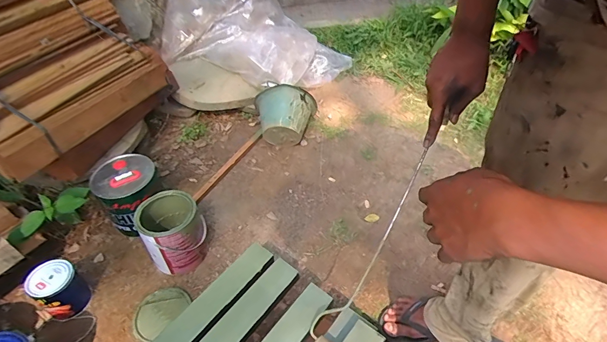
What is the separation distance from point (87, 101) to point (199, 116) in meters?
0.53

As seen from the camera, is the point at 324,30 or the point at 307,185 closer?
the point at 307,185

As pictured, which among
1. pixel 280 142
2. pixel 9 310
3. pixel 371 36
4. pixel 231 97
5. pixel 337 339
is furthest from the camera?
pixel 371 36

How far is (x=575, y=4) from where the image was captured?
40.3 centimetres

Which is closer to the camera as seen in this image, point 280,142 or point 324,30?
point 280,142

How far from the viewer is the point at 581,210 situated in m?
0.25

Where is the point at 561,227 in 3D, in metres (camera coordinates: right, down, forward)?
(0.186, 0.040, 0.254)

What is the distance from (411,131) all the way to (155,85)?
1052mm

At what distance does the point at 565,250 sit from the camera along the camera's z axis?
252mm

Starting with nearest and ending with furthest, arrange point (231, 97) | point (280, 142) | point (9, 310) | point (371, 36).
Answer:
1. point (9, 310)
2. point (280, 142)
3. point (231, 97)
4. point (371, 36)

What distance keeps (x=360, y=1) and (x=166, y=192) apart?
1970mm

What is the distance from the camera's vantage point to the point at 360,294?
993 millimetres

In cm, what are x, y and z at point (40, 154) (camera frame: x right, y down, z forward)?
(-69.8, -4.4, 93.5)

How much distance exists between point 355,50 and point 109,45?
1299mm

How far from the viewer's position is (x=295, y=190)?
1283 millimetres

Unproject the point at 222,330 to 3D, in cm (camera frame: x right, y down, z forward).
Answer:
(-15.1, 29.5, 65.5)

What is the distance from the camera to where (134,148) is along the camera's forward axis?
123.9 cm

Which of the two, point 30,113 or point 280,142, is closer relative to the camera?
point 30,113

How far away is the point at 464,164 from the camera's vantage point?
141.7 centimetres

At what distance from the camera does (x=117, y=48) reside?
3.943 ft

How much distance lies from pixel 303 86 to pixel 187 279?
1.09 m

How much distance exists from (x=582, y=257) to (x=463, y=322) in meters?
0.61

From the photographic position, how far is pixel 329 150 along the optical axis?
144.4 cm
